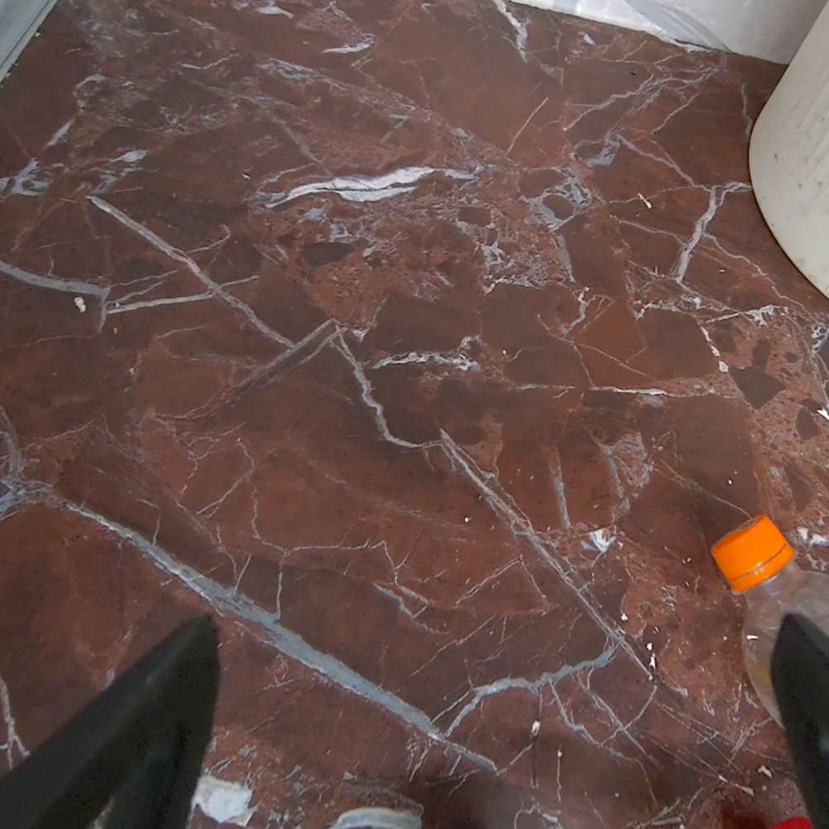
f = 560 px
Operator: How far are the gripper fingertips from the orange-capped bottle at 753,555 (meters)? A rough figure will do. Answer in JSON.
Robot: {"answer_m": 0.19}
